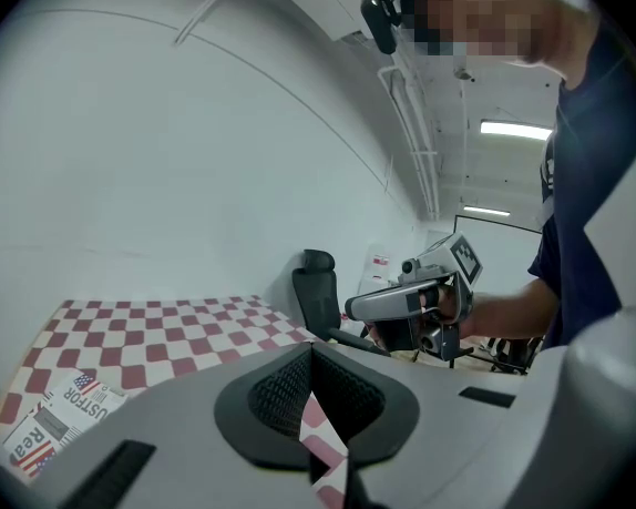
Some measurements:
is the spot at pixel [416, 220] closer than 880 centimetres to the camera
Yes.

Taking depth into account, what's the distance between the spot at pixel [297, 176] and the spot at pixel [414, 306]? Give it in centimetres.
Straight line: 112.5 centimetres.

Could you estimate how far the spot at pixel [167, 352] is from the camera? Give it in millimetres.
Roughly 338 millimetres.

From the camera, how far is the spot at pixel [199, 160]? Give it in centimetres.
It's about 62.5 centimetres away.

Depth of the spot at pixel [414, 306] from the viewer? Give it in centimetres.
Around 16.2 centimetres.

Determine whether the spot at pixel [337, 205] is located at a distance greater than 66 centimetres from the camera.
Yes.

